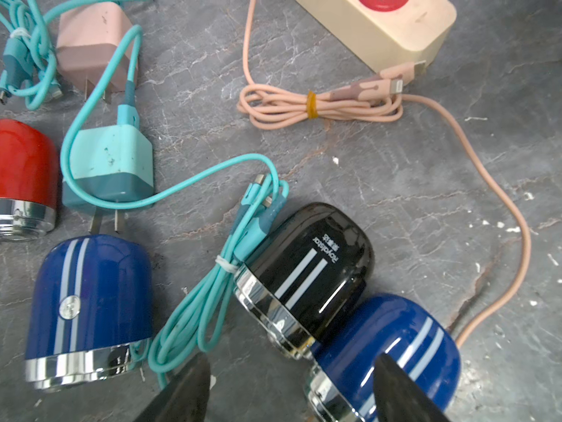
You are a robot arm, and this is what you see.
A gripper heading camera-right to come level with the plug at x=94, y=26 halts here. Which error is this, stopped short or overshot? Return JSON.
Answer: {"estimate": "overshot"}
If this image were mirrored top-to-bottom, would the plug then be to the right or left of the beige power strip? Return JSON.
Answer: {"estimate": "left"}
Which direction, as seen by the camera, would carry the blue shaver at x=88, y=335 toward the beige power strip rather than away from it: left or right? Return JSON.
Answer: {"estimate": "right"}
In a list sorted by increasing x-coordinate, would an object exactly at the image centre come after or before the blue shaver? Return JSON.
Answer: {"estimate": "after"}
